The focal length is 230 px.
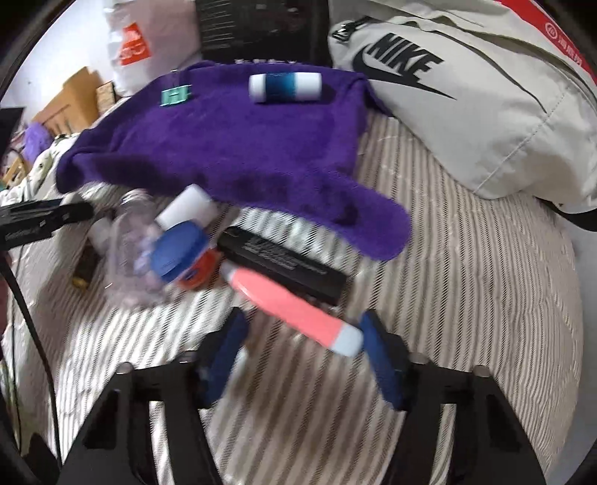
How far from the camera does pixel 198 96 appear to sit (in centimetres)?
23.8

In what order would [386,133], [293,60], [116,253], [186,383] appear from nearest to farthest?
[186,383] < [116,253] < [386,133] < [293,60]

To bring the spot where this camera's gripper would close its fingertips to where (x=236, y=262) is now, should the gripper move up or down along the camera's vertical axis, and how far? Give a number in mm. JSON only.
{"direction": "up", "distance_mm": 32}

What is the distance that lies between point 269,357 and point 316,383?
0.093 feet

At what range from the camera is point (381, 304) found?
126 mm

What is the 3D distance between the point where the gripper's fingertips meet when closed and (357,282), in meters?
0.037

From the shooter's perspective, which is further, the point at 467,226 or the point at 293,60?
the point at 293,60

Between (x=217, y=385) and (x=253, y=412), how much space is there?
4.2 cm

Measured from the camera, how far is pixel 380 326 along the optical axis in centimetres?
9.7

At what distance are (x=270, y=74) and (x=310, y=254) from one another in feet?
0.668

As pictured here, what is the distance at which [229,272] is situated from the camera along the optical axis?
128mm

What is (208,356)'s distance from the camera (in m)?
0.075

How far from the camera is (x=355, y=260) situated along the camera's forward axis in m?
0.138

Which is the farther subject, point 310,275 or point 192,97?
point 192,97

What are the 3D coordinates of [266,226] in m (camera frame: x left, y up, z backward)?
(0.024, 0.018, -0.148)

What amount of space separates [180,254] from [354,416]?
0.404 ft

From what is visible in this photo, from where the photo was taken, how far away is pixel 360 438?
91 millimetres

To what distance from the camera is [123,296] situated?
4.11 inches

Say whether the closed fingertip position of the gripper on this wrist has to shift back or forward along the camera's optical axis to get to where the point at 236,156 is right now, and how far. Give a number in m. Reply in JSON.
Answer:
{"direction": "forward", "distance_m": 0.046}

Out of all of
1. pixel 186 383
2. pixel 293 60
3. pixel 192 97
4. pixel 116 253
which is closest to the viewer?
pixel 186 383

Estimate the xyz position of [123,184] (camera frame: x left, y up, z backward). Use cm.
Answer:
(17.2, 6.7, -16.2)

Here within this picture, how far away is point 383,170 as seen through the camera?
17.8cm

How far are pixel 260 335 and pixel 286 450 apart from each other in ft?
0.222

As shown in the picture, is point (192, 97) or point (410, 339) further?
point (192, 97)

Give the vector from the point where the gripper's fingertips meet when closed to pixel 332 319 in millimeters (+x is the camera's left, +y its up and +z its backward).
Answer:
(-13, 3, 17)

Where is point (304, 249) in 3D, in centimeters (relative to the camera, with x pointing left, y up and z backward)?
(0.0, 0.3, -14.1)

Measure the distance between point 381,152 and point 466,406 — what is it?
202 millimetres
